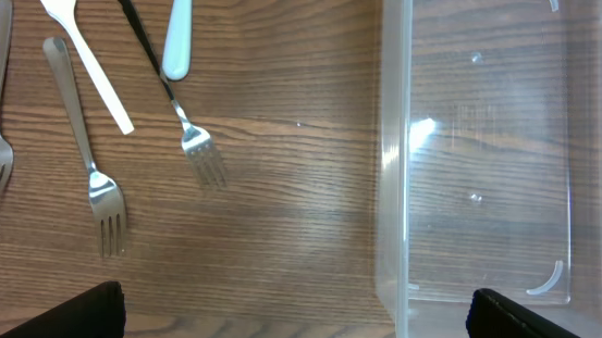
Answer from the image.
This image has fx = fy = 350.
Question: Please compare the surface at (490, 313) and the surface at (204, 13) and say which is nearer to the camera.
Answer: the surface at (490, 313)

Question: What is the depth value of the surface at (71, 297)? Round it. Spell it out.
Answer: twenty-seven centimetres

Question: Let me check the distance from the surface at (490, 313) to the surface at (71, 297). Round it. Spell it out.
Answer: thirty centimetres

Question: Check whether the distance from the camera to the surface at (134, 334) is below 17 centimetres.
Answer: no

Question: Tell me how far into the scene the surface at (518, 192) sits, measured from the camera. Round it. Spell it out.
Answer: twenty-nine centimetres

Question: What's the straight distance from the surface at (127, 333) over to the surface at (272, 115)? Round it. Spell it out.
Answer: twenty-one centimetres

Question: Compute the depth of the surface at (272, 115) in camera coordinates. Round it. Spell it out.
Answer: twenty-nine centimetres

